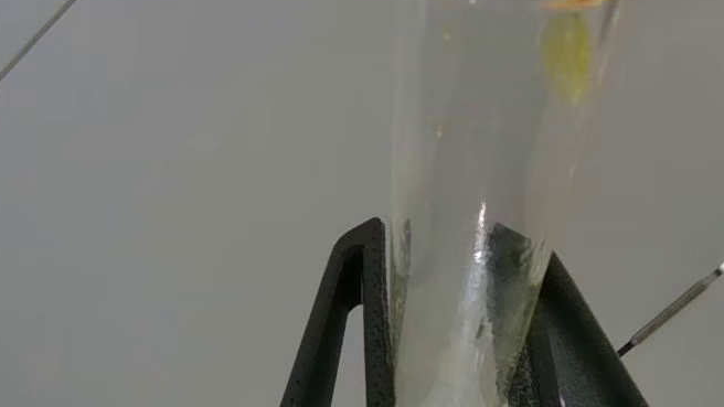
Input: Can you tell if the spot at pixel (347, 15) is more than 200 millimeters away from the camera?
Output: yes
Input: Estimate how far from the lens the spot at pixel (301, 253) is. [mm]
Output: 412 millimeters.
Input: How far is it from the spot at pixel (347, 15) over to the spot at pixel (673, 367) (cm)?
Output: It comes to 26.6 centimeters.
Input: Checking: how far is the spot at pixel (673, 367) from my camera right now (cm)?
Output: Depth: 33.8 centimeters.
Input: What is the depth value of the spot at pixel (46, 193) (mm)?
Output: Estimated at 477 millimeters.
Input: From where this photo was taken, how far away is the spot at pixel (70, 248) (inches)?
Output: Maybe 18.3 inches.
